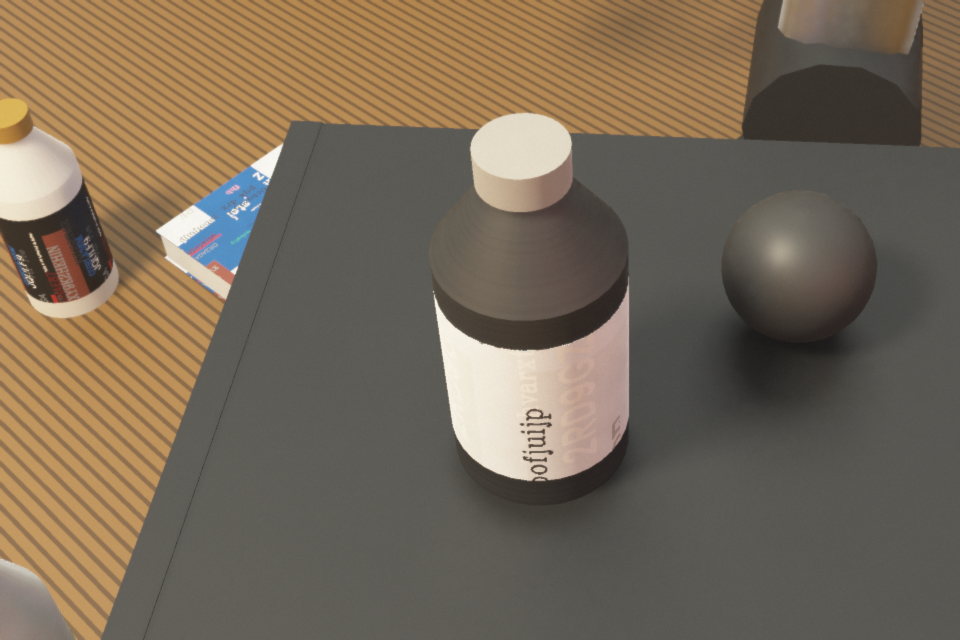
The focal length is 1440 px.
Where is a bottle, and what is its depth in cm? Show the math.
Position in the image: (533, 318)
Opposite edges: (436, 309), (628, 309)
Span in pixels = 628 - 436 = 192 px
True span ≈ 6.1 cm
Depth = focal length · true span / span in pixels = 1440 · 6.1 / 192 = 45.8 cm
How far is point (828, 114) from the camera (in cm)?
88.1
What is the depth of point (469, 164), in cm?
63.3
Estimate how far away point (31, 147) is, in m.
0.921
